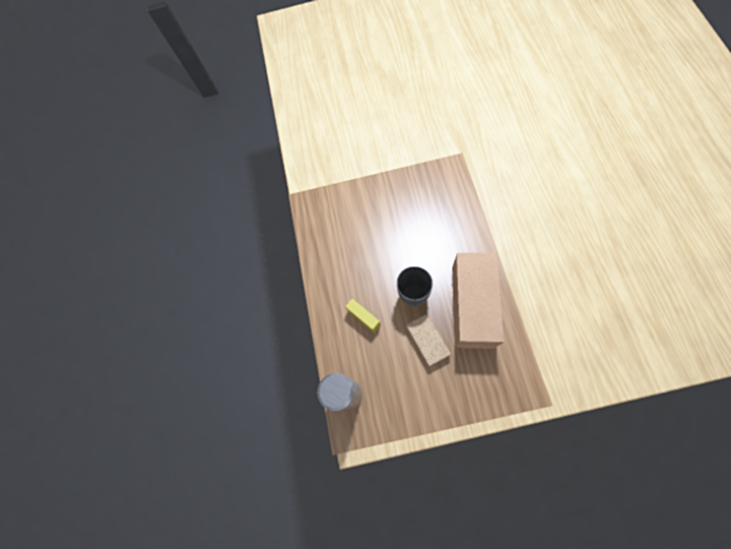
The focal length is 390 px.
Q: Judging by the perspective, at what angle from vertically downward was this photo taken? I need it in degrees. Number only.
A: 19
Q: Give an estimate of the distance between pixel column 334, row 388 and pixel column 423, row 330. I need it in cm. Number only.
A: 20.4
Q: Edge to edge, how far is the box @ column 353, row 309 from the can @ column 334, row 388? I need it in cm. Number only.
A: 9.1
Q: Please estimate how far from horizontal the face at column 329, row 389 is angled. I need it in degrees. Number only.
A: 0
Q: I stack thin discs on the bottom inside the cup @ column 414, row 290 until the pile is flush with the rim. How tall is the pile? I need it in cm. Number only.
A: 7.7
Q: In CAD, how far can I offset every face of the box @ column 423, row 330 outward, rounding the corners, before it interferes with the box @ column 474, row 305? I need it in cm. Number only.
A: 1.5
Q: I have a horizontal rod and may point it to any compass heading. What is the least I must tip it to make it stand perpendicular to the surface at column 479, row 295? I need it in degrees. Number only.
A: 90
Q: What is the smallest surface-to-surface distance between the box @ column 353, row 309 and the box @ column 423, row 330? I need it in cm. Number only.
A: 4.7
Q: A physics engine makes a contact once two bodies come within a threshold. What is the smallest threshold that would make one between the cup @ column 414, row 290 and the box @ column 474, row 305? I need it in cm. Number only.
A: 4.2
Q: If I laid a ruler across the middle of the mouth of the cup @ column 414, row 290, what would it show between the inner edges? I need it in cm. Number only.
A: 5.8
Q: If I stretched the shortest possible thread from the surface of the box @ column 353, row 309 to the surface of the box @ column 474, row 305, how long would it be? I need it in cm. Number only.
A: 13.3
